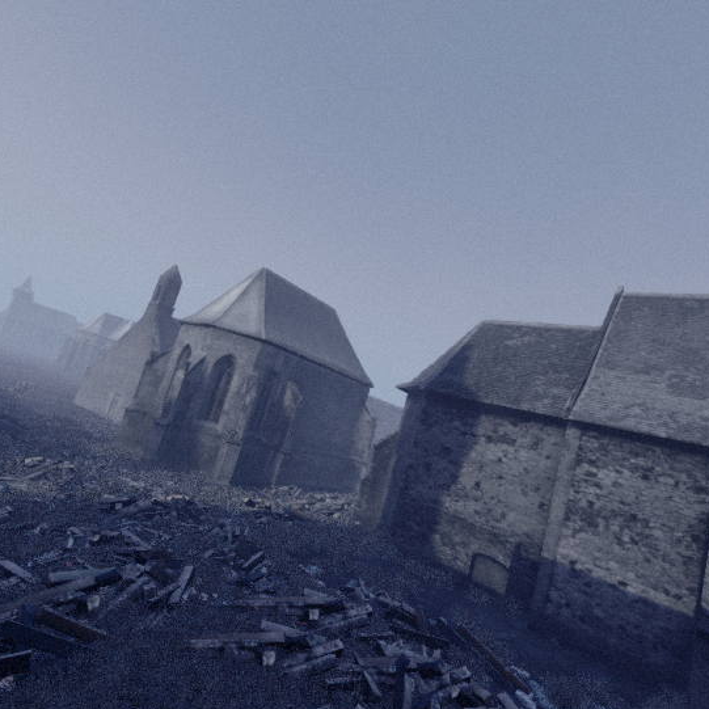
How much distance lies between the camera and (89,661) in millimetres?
6521

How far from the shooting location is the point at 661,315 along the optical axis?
1620 centimetres

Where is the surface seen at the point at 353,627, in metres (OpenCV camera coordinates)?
(-0.02, 6.09, 9.32)

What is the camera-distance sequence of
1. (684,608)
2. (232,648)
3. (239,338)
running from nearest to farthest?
(232,648)
(684,608)
(239,338)

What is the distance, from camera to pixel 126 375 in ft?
110

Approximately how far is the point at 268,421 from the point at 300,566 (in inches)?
444

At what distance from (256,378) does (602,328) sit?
16.1 meters

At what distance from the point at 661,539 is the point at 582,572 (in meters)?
2.48

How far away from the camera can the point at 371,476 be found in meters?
21.3

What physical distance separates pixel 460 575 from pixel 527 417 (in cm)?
652

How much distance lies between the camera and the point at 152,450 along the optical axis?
19844mm

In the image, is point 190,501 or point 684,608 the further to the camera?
point 190,501

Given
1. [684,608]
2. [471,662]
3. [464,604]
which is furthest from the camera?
[464,604]

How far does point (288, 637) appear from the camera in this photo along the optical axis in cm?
827

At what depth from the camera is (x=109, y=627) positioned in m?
7.36

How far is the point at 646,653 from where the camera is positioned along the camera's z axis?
447 inches

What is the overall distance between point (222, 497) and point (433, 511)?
8926 millimetres

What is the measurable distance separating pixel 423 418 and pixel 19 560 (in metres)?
14.0

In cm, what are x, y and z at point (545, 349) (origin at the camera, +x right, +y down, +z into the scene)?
(847, -20, 1825)

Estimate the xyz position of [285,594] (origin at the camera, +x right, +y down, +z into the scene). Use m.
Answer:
(-1.64, 5.70, 9.98)

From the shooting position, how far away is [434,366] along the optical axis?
21.2 metres

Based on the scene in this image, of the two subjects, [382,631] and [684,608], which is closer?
[382,631]

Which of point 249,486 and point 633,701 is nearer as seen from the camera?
point 633,701
